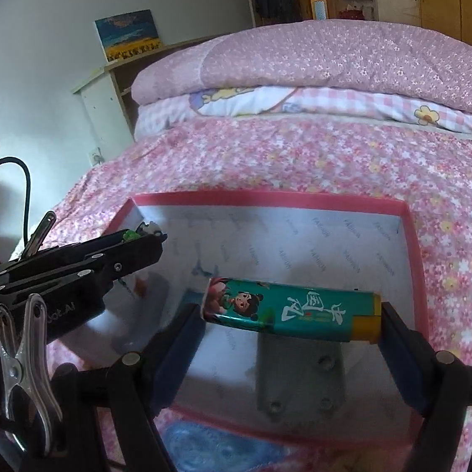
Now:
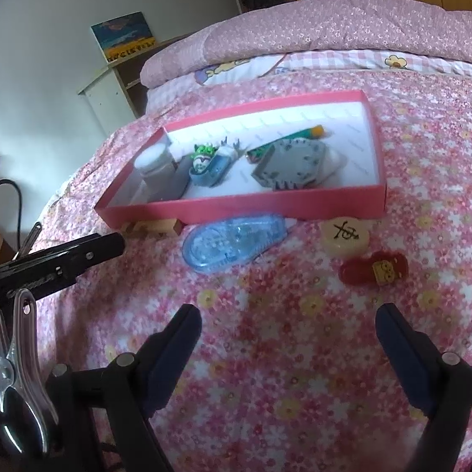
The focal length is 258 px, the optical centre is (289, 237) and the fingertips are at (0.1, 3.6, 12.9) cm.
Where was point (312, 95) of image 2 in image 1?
[334, 197]
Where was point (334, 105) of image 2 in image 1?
[363, 217]
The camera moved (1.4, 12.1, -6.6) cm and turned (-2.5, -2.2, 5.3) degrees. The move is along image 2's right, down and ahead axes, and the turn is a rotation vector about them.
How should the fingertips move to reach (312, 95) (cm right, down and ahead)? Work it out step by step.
Same point in image 1: (334, 197)
Lens distortion: too large to triangulate
Depth ≈ 26.9 cm
Right of the camera ≈ 2.6 cm
Down from the camera ≈ -16.6 cm
From the fingertips = (right, down, depth) − fingertips = (2.6, -16.6, 26.9) − (0.1, 3.6, 12.9) = (2.5, -20.2, 14.0) cm
If I closed now, would that point be between the fingertips? no
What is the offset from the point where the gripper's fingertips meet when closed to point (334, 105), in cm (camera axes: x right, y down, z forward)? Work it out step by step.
Same point in image 1: (363, 217)
Lens distortion: too large to triangulate
Depth ≈ 27.0 cm
Right of the camera ≈ 5.2 cm
Down from the camera ≈ -15.3 cm
From the fingertips = (right, down, depth) − fingertips = (5.2, -15.3, 27.0) − (0.1, 3.6, 12.9) = (5.1, -18.9, 14.1) cm
If I closed now, would that point be between the fingertips? no
